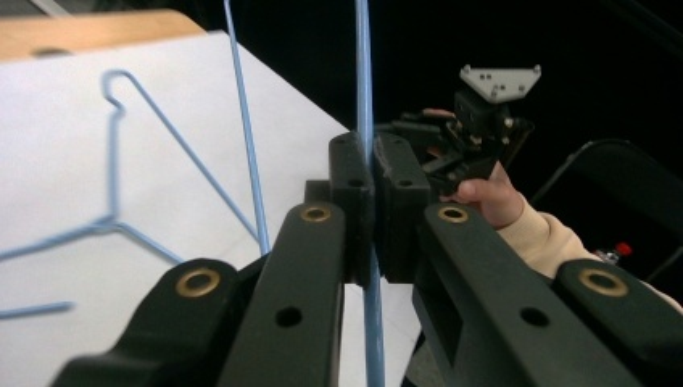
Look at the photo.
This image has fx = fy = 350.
Operator: Is the spot at (426, 213) further away from the camera than the spot at (13, 203)?
Robot: no
Operator: Estimate the real-world distance between the spot at (458, 357) and the spot at (426, 213). I need it in cm. No need to be exact. Say it as you would aloud.
Robot: three centimetres
Operator: When you look at this photo, can you tell me which of the two, the spot at (149, 87) or the spot at (445, 268), is positioned farther away from the camera that took it?
Robot: the spot at (149, 87)
